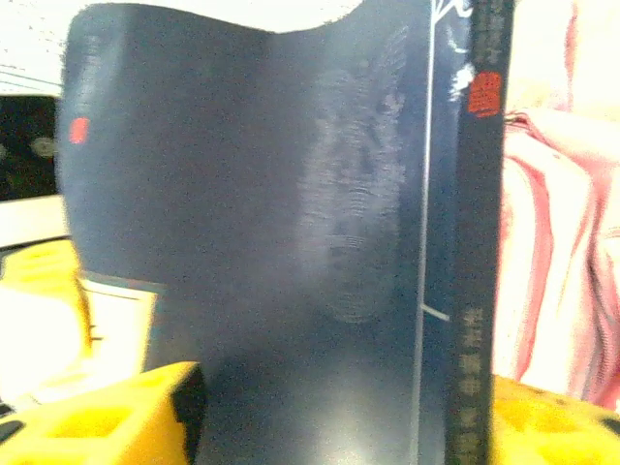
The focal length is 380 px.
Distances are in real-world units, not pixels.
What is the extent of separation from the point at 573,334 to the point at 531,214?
0.254 feet

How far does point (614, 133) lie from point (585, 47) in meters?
0.135

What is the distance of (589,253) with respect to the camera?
0.685 ft

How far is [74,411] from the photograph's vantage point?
0.068 metres

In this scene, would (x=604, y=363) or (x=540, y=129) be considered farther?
(x=540, y=129)

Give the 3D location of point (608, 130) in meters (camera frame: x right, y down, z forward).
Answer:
(0.205, -0.073, 0.259)

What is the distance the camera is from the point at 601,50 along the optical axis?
1.040 feet

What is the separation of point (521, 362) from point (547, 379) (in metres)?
0.016

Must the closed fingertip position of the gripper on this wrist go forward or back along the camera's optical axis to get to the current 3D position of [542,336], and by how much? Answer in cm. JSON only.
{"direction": "forward", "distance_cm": 12.3}

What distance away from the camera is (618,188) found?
0.215 meters

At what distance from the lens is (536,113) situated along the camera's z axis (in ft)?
1.084

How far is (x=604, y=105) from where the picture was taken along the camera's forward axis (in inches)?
11.88

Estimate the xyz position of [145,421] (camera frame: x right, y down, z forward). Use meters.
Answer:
(-0.028, 0.032, 0.065)

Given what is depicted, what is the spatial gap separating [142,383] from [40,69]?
3.312 feet

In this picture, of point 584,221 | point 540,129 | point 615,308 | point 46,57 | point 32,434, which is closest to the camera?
point 32,434

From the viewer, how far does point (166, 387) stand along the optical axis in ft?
0.250

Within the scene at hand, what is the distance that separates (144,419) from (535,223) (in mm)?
245

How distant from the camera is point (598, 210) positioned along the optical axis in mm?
215

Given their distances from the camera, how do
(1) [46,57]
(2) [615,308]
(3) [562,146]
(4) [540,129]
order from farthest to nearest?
1. (1) [46,57]
2. (4) [540,129]
3. (3) [562,146]
4. (2) [615,308]

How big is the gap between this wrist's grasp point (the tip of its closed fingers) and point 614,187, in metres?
0.223

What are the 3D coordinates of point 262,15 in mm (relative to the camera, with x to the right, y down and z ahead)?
(-76, -351, 598)

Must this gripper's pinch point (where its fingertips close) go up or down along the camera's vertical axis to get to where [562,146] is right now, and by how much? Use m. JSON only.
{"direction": "up", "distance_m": 0.102}

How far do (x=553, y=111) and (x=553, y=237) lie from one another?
149 millimetres

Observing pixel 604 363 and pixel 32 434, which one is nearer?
pixel 32 434

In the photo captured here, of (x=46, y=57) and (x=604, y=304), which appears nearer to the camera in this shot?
(x=604, y=304)

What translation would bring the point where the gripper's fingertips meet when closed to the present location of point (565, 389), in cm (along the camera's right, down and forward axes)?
(13.5, 4.6, 10.7)

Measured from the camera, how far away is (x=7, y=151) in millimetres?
148
